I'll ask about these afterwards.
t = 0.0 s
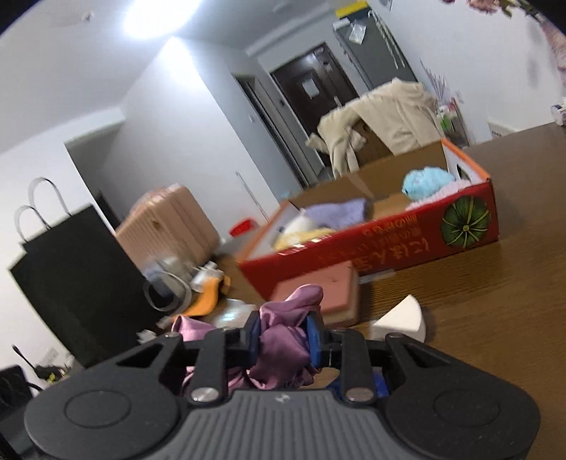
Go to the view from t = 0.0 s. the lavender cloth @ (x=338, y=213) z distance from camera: 439 mm
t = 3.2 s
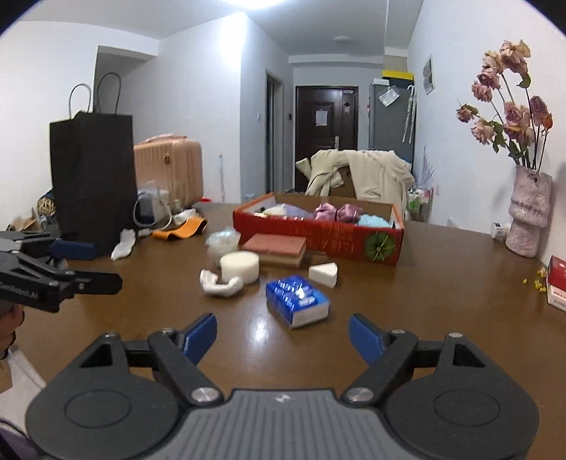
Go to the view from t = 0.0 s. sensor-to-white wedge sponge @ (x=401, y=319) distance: 197 mm
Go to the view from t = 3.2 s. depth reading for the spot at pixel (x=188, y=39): 2346 mm
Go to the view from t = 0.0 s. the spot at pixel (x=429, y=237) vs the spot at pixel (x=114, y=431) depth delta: 206 mm
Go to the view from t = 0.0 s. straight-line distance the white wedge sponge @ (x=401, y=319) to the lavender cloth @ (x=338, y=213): 273 mm
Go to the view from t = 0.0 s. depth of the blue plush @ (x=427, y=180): 340 mm
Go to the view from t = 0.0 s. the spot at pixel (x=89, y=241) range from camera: 464 mm
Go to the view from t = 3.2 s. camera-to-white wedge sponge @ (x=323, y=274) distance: 389 mm
